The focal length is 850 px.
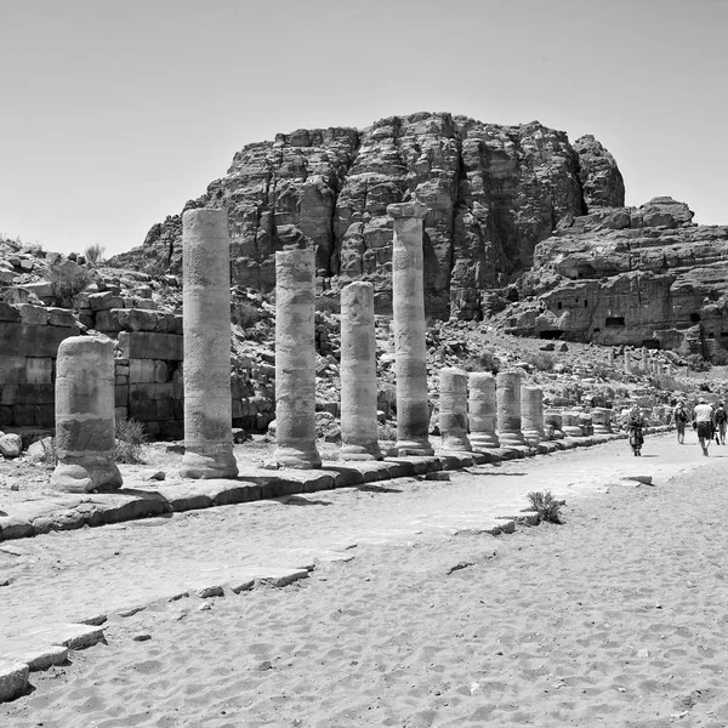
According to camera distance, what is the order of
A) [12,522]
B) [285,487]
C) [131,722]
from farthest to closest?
[285,487], [12,522], [131,722]

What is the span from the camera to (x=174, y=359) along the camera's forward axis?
2380 centimetres

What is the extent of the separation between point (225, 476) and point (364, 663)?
31.9 ft

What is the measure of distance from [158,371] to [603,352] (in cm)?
5933

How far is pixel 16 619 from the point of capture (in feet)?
23.8

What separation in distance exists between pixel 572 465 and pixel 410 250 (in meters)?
7.81

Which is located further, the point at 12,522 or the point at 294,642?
the point at 12,522

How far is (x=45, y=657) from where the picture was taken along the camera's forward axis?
602 centimetres

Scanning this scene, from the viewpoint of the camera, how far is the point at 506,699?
5.54 meters

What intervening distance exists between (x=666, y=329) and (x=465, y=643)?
257 feet

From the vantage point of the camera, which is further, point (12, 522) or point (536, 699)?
point (12, 522)

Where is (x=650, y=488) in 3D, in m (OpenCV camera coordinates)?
(6.00, 2.60, 17.80)

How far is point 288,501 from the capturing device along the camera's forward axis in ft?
49.1

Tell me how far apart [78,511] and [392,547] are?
4.62m

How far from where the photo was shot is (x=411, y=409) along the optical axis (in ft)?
72.1

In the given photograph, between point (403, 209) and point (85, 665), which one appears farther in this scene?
point (403, 209)

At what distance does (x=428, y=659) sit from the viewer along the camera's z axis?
248 inches

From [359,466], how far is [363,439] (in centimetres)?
179

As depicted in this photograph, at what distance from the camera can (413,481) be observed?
62.2ft

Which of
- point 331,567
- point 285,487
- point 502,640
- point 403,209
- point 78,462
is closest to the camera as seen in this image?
point 502,640

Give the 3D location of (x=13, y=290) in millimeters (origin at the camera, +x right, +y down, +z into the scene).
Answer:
(-8668, -1818, 21094)

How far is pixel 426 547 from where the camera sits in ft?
33.7

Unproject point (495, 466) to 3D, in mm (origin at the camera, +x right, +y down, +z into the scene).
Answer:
(3620, 2819, 23422)
